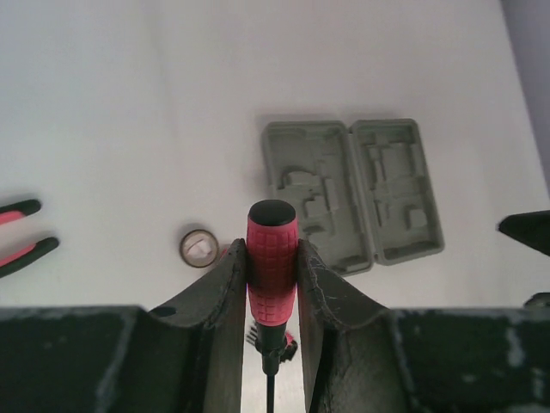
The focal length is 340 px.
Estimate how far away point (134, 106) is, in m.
0.373
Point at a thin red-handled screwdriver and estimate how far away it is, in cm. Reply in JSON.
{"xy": [271, 234], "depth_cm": 12.4}
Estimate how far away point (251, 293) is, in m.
0.143
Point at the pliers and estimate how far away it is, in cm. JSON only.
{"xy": [15, 261], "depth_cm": 29.6}
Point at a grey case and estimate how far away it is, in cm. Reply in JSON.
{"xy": [356, 184], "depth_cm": 44.6}
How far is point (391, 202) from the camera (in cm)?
47.4
